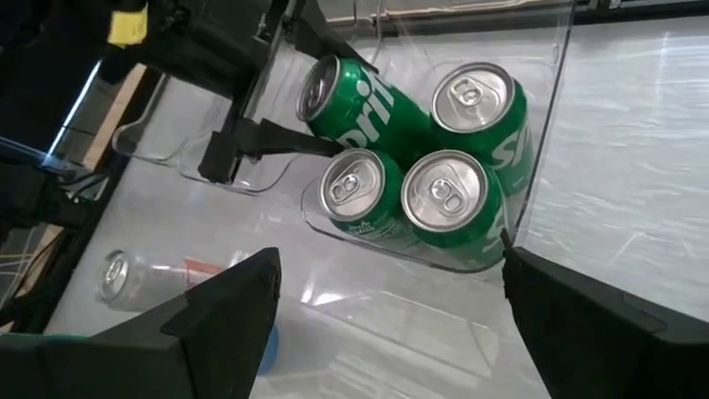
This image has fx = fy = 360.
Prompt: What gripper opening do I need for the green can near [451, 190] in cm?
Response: Approx. 6.9 centimeters

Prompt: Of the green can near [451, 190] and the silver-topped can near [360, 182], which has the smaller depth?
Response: The green can

